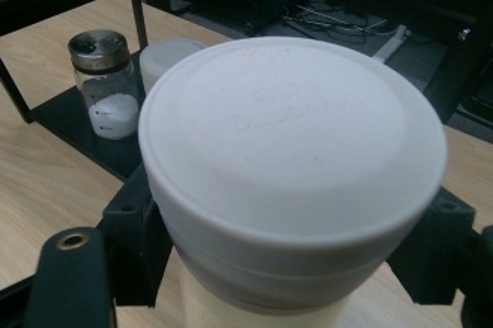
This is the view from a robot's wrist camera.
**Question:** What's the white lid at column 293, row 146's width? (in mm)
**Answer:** Roughly 58 mm.

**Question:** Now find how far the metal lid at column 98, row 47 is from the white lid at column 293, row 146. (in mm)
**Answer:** Roughly 307 mm.

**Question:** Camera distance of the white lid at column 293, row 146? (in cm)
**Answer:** Roughly 6.1 cm.

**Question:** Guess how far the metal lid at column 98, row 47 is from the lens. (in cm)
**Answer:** Roughly 31.3 cm.

